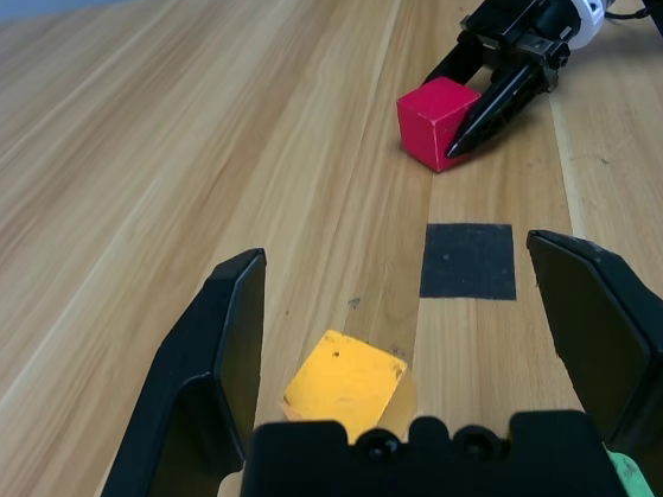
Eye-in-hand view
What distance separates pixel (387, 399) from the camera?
17.7 cm
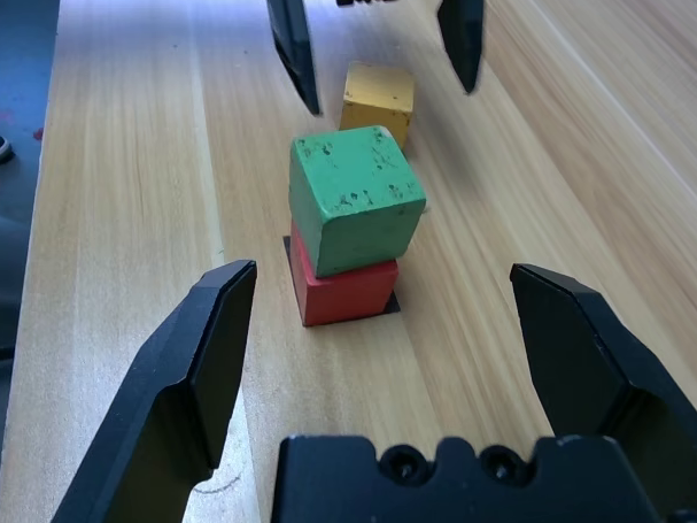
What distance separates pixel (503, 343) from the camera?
22.5 cm
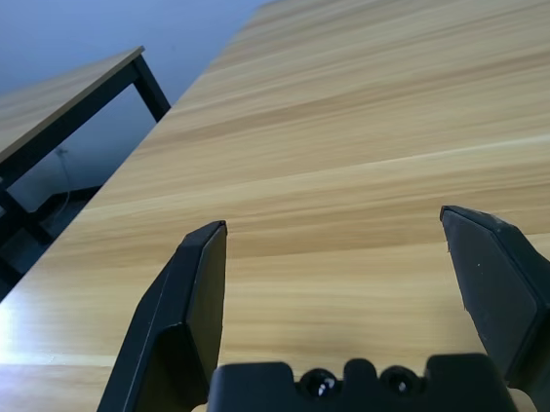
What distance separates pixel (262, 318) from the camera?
18.6 cm
